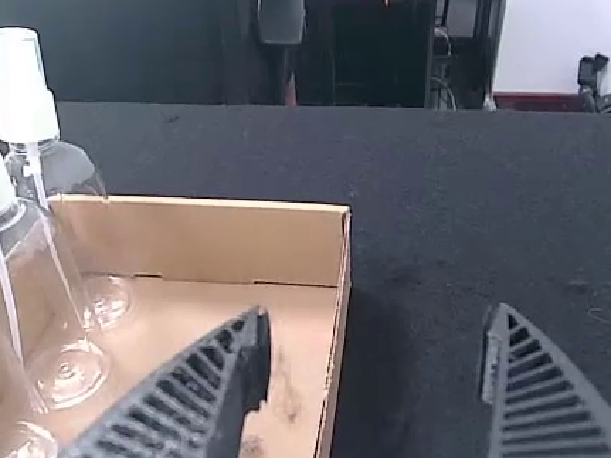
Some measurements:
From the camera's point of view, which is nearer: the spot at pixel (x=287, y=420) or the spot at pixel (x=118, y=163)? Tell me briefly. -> The nearer one is the spot at pixel (x=287, y=420).
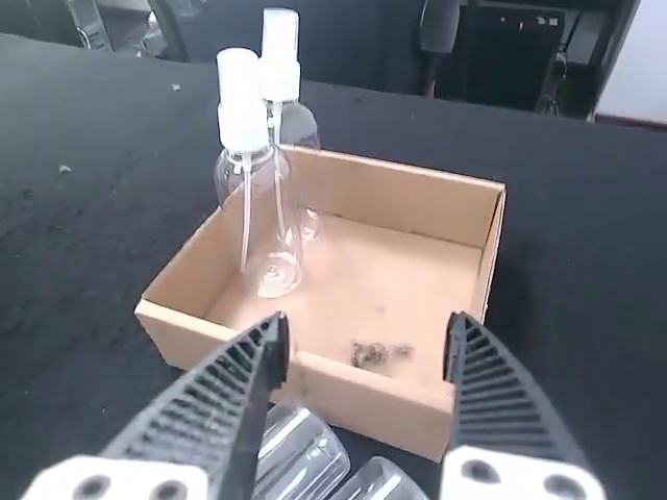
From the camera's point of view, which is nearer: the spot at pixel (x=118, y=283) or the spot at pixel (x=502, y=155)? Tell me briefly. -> The nearer one is the spot at pixel (x=118, y=283).
